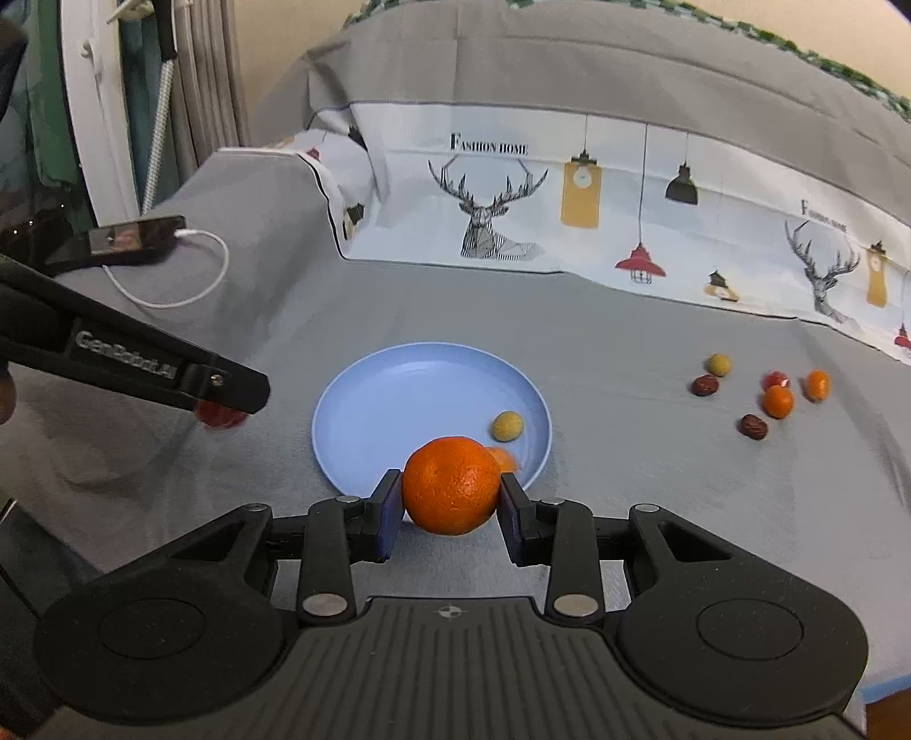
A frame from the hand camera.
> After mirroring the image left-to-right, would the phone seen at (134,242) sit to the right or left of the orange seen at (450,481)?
right
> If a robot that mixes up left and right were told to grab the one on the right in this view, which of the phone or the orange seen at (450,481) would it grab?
the phone
